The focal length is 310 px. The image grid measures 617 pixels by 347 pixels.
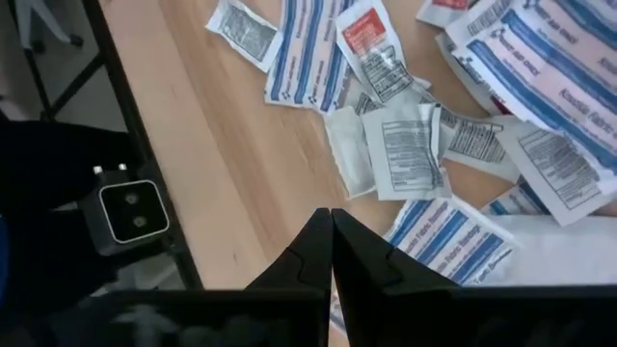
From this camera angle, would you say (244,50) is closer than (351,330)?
No

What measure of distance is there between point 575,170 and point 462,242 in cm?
5.8

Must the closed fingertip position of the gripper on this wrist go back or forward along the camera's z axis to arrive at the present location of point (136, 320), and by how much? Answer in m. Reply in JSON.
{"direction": "back", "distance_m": 0.075}

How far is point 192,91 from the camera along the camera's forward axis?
0.783 feet

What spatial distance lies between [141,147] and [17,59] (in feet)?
8.435

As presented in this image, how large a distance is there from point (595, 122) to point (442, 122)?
0.191ft

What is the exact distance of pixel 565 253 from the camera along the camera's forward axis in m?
0.142

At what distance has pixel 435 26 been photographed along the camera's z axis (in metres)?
0.158

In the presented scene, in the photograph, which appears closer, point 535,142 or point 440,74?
point 535,142

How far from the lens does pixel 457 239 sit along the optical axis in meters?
0.162

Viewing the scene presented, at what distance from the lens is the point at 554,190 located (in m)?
0.136

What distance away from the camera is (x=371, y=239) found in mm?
82

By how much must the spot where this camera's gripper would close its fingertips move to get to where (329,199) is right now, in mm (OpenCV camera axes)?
(3, -3, 86)

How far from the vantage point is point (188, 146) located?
245 mm

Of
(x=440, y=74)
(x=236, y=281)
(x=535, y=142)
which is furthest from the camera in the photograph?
(x=236, y=281)

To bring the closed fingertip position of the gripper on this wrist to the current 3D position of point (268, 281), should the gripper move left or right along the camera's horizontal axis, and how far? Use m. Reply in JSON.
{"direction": "left", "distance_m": 0.018}

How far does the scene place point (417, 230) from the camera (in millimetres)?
171

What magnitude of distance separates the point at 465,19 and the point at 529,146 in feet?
0.206

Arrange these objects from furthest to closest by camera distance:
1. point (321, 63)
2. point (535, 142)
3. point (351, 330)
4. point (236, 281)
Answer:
1. point (236, 281)
2. point (321, 63)
3. point (535, 142)
4. point (351, 330)

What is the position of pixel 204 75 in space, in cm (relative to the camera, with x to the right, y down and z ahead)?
(-7.5, -7.2, 23.2)

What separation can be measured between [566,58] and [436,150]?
6.3cm

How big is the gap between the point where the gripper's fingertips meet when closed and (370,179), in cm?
7.9

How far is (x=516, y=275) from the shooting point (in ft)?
0.496

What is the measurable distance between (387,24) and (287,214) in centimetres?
12.7

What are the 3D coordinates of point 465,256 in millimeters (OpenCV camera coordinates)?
(81, 43, 160)

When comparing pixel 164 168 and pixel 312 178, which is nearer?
pixel 312 178

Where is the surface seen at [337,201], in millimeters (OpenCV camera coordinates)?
(19, 17, 192)
